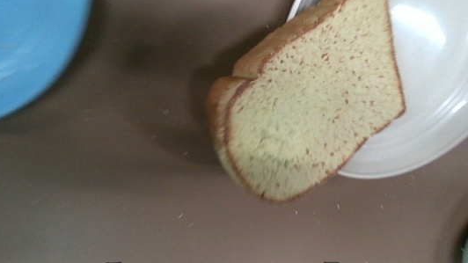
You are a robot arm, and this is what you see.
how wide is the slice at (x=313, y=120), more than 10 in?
No
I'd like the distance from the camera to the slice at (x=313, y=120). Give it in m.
0.219 m
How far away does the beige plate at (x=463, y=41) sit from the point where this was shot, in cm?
25.4 cm
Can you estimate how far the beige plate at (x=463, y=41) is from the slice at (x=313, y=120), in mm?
140 mm
